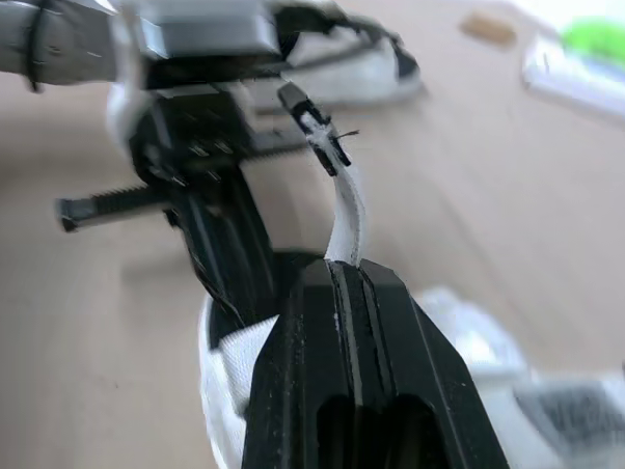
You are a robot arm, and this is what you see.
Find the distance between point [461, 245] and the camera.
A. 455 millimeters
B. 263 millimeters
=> B
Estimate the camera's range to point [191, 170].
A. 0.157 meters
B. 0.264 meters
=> A
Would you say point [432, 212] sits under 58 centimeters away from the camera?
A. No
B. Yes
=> B
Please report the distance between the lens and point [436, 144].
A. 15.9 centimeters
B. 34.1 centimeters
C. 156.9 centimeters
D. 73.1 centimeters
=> B
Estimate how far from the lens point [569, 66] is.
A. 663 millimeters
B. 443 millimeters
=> B
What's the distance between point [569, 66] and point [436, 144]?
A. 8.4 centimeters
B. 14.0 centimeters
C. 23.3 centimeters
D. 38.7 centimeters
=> C
